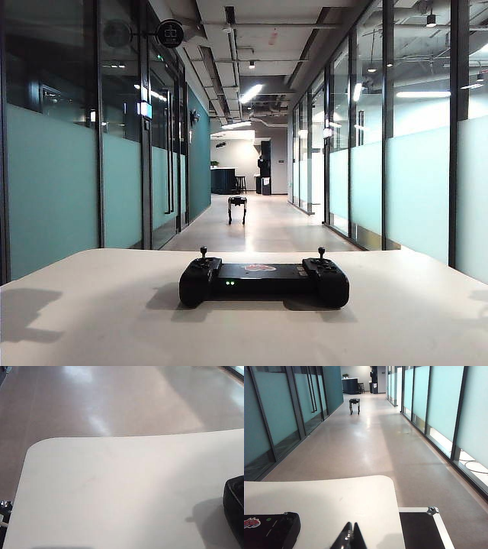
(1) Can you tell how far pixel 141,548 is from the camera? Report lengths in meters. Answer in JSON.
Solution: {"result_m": 0.35}
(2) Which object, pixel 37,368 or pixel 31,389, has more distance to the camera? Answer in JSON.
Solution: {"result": "pixel 37,368"}
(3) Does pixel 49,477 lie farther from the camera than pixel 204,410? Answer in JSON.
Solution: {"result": false}
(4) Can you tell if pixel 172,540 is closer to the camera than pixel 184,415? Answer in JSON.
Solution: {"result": true}
